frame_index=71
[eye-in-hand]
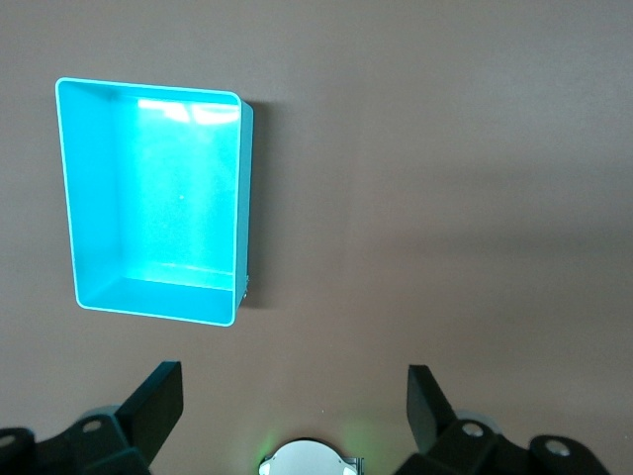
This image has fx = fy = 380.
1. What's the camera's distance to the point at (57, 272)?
66.8 cm
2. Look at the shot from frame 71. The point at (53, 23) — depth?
55.6 cm
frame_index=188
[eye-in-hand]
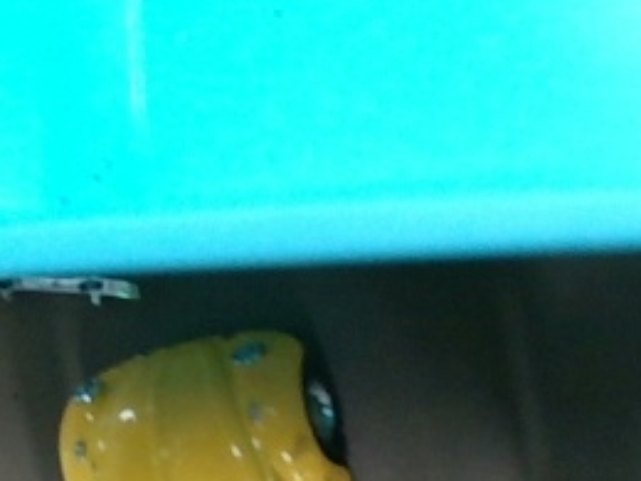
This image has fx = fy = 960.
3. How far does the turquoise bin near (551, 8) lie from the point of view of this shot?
16.0 cm
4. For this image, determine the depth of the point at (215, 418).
16.0 cm
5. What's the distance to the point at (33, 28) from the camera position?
18.6 cm
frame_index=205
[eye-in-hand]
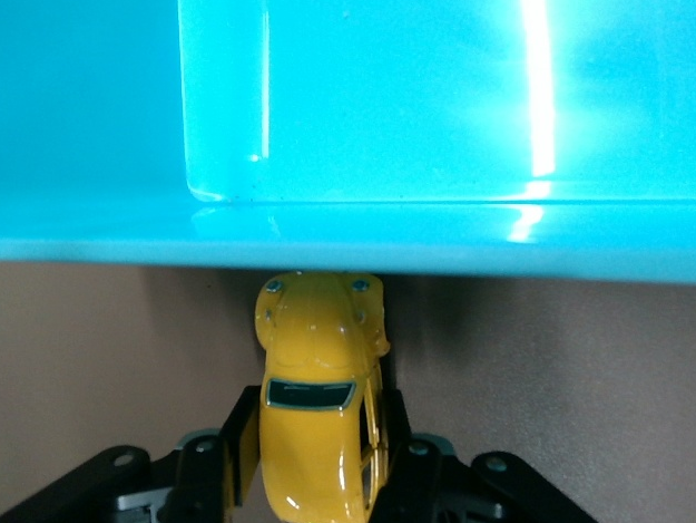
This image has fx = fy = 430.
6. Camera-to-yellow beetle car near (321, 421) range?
13.3 cm
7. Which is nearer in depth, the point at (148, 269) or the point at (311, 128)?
the point at (311, 128)
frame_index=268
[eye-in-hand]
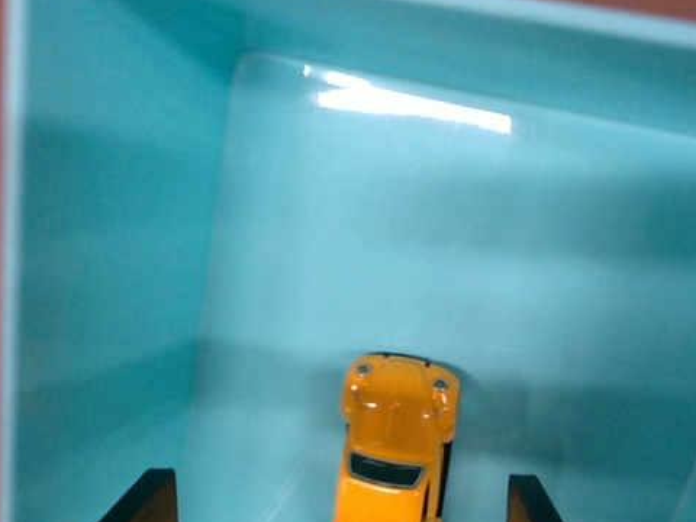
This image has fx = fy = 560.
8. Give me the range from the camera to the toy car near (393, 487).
20.9 cm
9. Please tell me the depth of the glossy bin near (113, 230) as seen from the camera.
19.7 cm
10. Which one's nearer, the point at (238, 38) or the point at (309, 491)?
the point at (238, 38)
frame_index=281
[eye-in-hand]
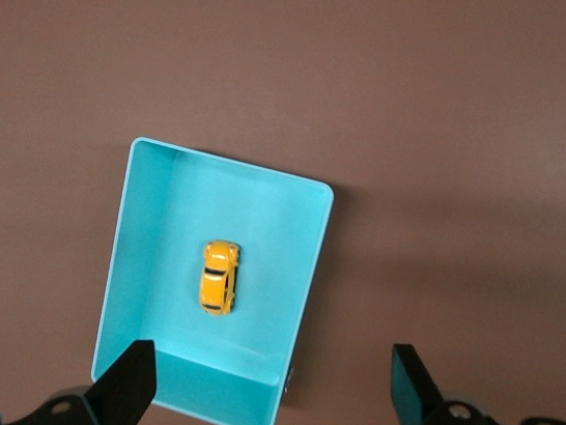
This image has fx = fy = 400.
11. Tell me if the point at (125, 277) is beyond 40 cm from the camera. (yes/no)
yes
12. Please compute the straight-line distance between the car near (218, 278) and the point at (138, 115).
25.4 cm
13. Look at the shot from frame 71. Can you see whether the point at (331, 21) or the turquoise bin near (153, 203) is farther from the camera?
the turquoise bin near (153, 203)
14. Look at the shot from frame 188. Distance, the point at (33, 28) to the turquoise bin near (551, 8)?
9.4 cm
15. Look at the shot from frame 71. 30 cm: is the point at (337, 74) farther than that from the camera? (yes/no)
yes
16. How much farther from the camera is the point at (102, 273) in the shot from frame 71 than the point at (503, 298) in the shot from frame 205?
46.3 cm
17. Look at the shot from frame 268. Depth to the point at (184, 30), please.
19.3 cm
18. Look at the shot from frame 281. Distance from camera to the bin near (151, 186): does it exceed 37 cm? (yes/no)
yes
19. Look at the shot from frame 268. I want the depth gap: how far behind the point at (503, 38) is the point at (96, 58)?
3.3 cm
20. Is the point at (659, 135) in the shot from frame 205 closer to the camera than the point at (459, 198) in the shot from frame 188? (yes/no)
no
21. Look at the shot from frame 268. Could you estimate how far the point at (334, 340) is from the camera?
24.9 cm
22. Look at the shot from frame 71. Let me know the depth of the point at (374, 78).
54.4 cm
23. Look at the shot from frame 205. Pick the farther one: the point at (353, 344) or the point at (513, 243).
the point at (353, 344)
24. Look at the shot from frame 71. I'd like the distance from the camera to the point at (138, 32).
55.1 cm
